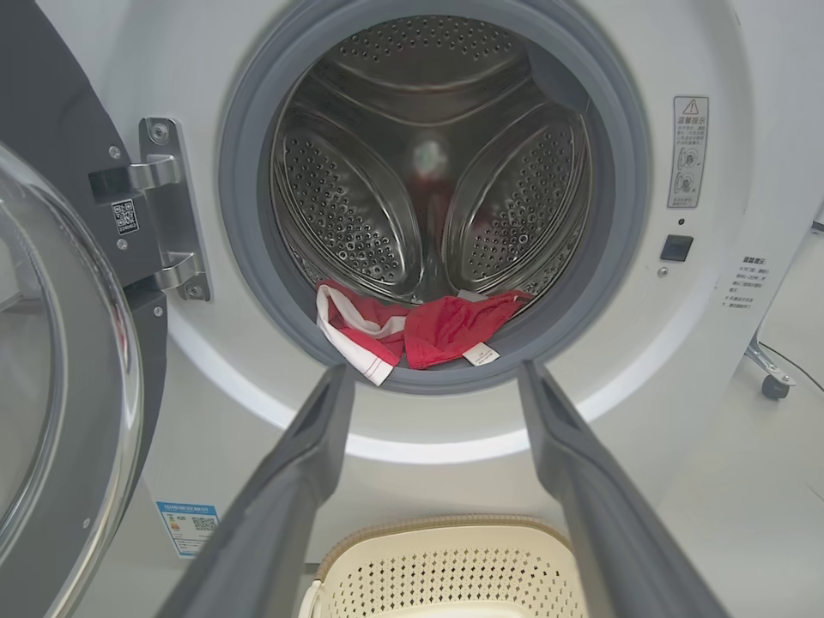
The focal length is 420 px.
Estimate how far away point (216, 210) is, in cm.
30.1
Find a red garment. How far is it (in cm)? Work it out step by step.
Position in the image: (452, 323)
Edge pixels: (405, 341), (519, 307)
Span in the image = √((519 − 405)² + (341 − 307)²) = 119 px
Real span ≈ 11.9 cm
Distance = focal length × real span ÷ span in the image = 420 × 11.9 ÷ 119 = 42.0 cm
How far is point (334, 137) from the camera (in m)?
0.547
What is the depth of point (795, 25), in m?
0.235
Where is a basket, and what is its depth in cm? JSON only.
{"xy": [468, 565], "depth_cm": 42.4}
